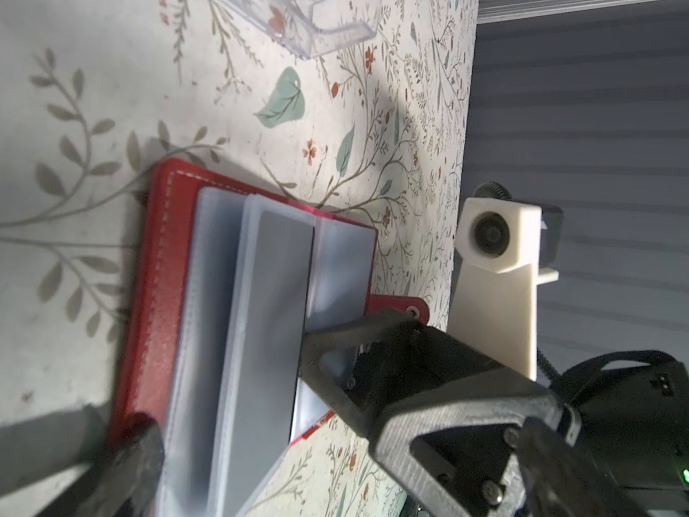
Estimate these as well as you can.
Prompt: Fingertips to the sleeve near (x=252, y=335): how far?
Response: 40 millimetres

